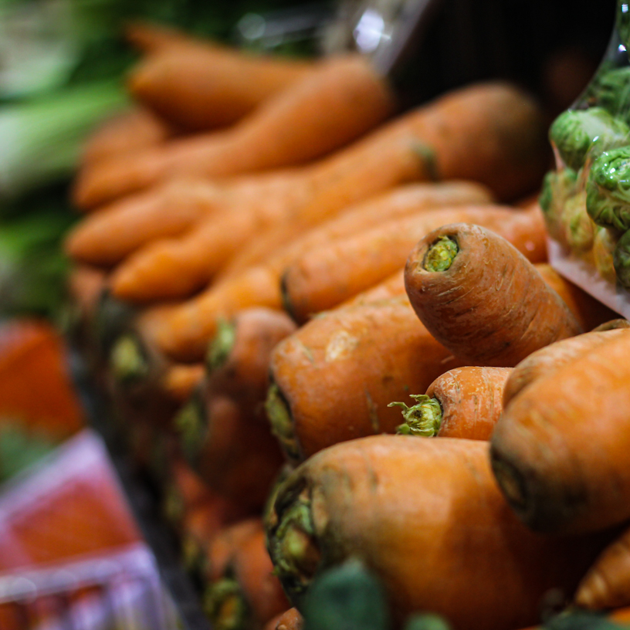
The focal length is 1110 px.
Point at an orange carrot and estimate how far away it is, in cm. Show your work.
Position in the image: (362, 174)
Opposite edges: (113, 284), (536, 110)
Size in pixels = √((536 - 113)² + (284 - 110)²) = 457 px
Physical size ≈ 22.1 cm
Depth = focal length × physical size / size in pixels = 1110 × 22.1 / 457 = 53.7 cm
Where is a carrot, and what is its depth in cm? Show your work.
Position in the image: (274, 261)
Opposite edges: (157, 334), (475, 184)
Size in pixels = √((475 - 157)² + (334 - 184)²) = 352 px
Physical size ≈ 15.0 cm
Depth = focal length × physical size / size in pixels = 1110 × 15.0 / 352 = 47.3 cm
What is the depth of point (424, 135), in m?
0.528
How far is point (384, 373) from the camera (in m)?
0.362
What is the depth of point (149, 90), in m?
0.707
